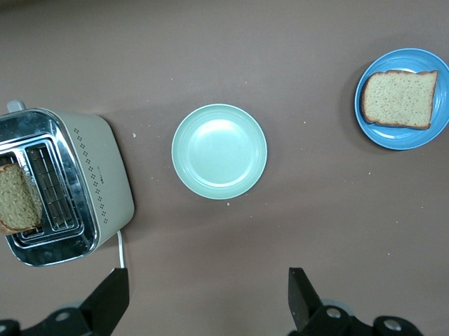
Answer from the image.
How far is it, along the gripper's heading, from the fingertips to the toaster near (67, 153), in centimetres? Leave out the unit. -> 25.6
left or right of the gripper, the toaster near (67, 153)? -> left
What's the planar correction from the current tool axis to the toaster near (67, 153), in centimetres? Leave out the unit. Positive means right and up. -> [-23.5, 6.7]
